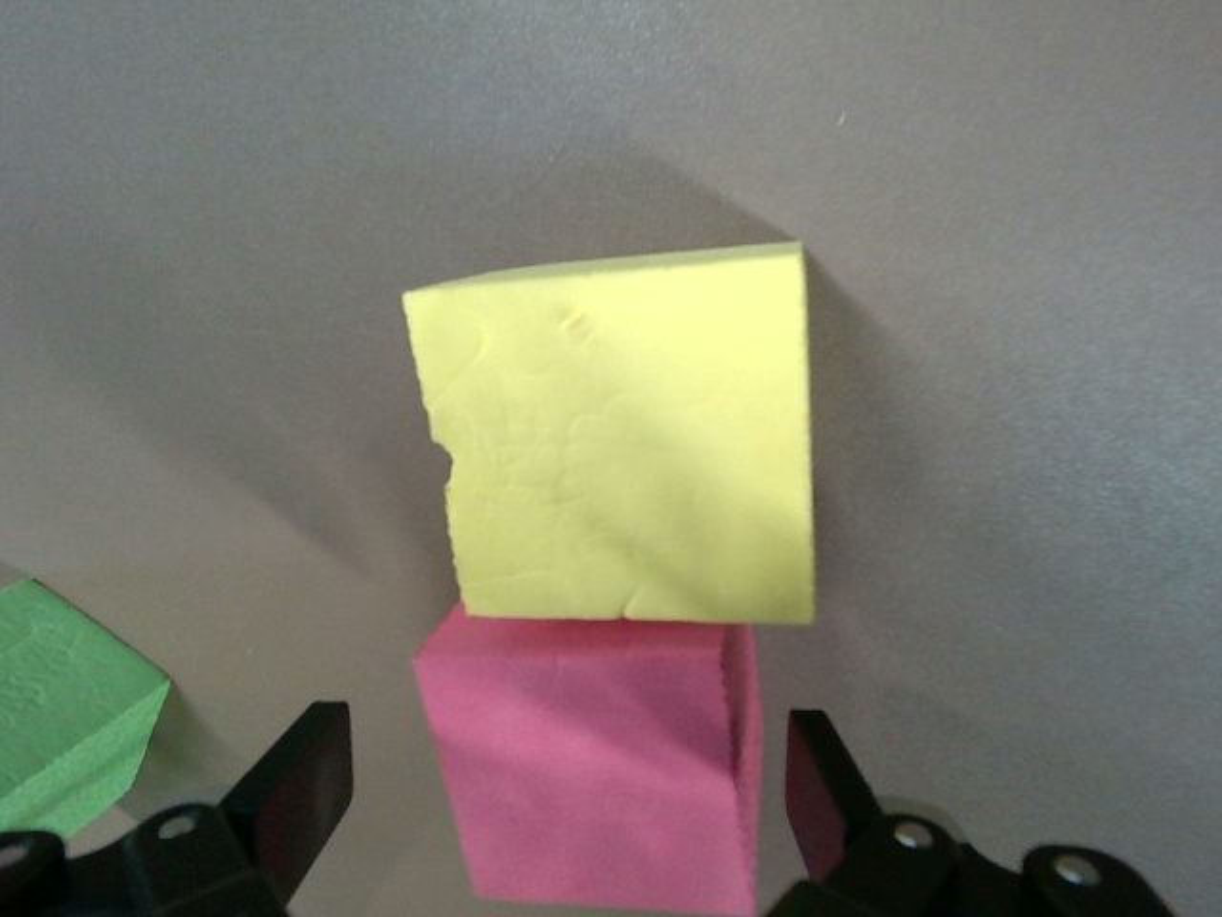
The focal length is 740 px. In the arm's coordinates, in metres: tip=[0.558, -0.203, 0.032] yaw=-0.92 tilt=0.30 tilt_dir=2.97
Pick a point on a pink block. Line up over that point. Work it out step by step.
Pink block: pixel (600, 744)
Spot straight below the gripper: (570, 746)
Offset right in the image ≈ 0.013 m
Offset up in the image ≈ 0.018 m
Image right, in the arm's axes = (cos(yaw), sin(yaw)) = (cos(-0.92), sin(-0.92)) = (0.606, -0.796)
Image up, in the arm's axes = (-sin(yaw), cos(yaw)) = (0.796, 0.606)
Move = offset right * image right + offset up * image up = 0.013 * (0.606, -0.796) + 0.018 * (0.796, 0.606) = (0.022, 0.001) m
Target = tip + move = (0.558, -0.203) + (0.022, 0.001) = (0.580, -0.202) m
Length of the move = sqrt(0.022^2 + 0.001^2) = 0.022 m
Lined up already (within 0.02 m)? 0.022 >= 0.02, so no
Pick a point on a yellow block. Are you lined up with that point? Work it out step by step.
Yellow block: pixel (617, 405)
Spot straight below the gripper: (570, 746)
Offset right in the image ≈ 0.017 m
Offset up in the image ≈ 0.082 m
Image right, in the arm's axes = (cos(yaw), sin(yaw)) = (cos(-0.92), sin(-0.92)) = (0.606, -0.796)
Image up, in the arm's axes = (-sin(yaw), cos(yaw)) = (0.796, 0.606)
Move = offset right * image right + offset up * image up = 0.017 * (0.606, -0.796) + 0.082 * (0.796, 0.606) = (0.076, 0.036) m
Target = tip + move = (0.558, -0.203) + (0.076, 0.036) = (0.634, -0.167) m
Length of the move = sqrt(0.076^2 + 0.036^2) = 0.084 m
Lined up (within 0.02 m)? 0.084 >= 0.02, so no
